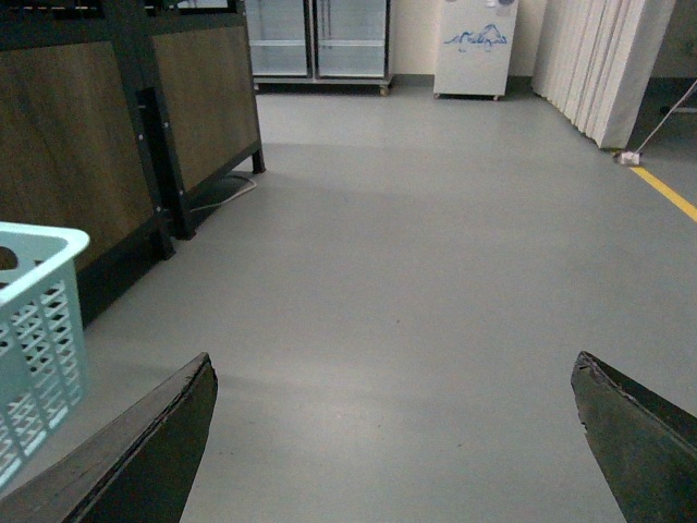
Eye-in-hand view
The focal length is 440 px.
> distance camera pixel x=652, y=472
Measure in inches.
3.0in
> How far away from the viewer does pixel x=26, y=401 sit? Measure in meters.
0.390m
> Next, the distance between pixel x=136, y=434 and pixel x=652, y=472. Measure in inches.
3.5in
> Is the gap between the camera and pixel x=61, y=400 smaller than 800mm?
yep
